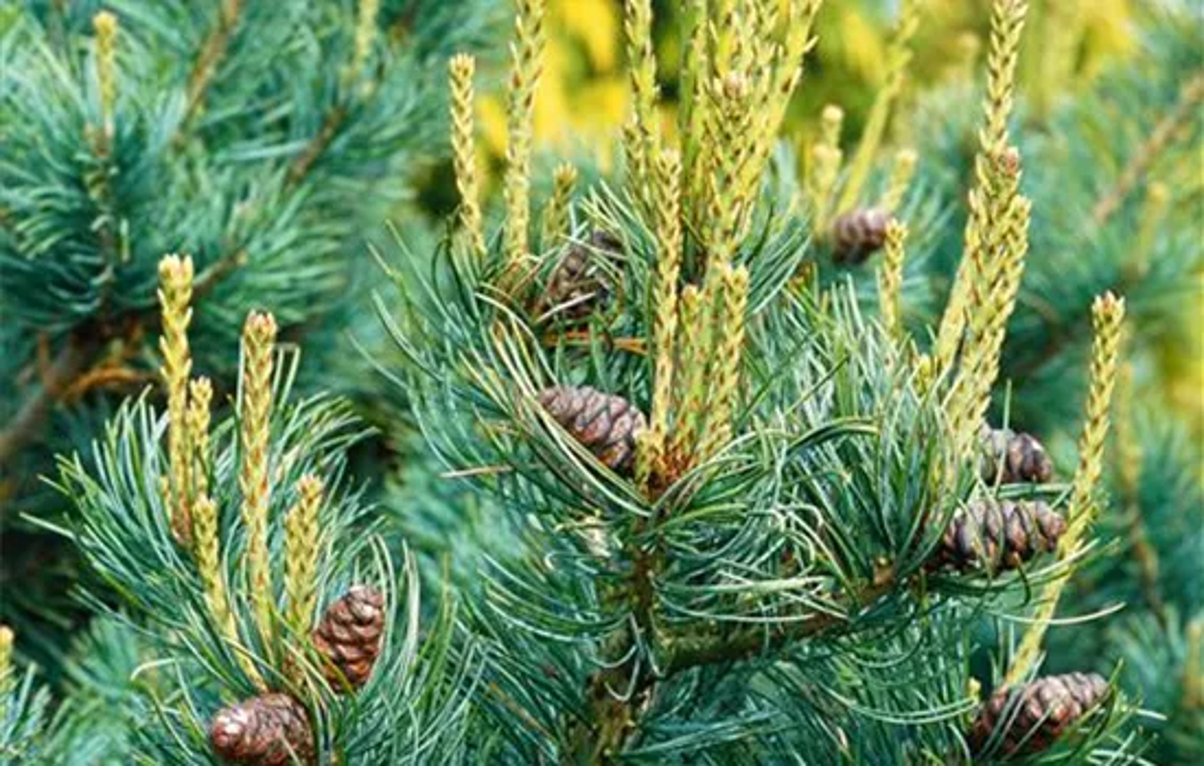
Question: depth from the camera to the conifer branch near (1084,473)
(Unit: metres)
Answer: Somewhere near 1.125 m.

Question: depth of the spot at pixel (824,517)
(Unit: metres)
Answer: Somewhere near 1.113 m.

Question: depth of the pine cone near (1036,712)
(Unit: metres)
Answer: Somewhere near 1.115 m.

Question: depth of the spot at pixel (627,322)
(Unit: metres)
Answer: Somewhere near 1.158 m.

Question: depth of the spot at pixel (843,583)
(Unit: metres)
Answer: Somewhere near 1.084 m.

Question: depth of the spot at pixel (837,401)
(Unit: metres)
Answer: Somewhere near 1.135 m.

